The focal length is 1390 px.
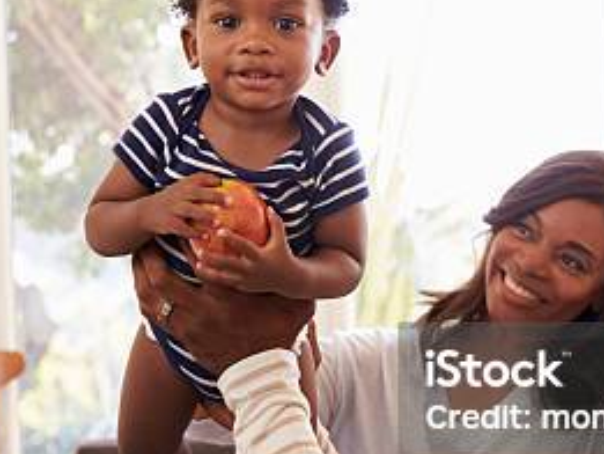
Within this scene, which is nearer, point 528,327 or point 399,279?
point 528,327

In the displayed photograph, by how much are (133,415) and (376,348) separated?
2.23 ft

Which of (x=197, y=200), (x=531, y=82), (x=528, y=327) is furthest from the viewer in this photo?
(x=531, y=82)

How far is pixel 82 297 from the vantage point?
392 cm

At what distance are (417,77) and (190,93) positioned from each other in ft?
6.65

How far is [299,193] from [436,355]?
0.74 metres

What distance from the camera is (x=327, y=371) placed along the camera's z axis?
218 centimetres

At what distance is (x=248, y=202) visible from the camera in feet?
4.34

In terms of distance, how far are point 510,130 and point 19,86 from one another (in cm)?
141

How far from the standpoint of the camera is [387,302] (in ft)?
11.8

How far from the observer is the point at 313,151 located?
154 centimetres

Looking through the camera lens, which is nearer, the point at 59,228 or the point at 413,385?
the point at 413,385

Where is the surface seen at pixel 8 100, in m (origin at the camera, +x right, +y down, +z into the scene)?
(-0.83, -0.36, 3.93)

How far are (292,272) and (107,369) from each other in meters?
2.66

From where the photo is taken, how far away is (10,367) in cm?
369

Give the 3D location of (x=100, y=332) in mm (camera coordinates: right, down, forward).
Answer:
(-566, 296, 3907)

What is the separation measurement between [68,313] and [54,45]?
0.76 m

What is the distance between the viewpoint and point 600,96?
3.40 m

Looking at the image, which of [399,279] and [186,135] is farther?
[399,279]

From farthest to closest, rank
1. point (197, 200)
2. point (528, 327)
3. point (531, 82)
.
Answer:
point (531, 82) > point (528, 327) > point (197, 200)

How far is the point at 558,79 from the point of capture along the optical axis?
345 cm

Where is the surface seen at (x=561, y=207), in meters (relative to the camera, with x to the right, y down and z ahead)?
(0.37, -0.03, 1.97)

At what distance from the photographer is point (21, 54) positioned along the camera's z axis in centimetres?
395
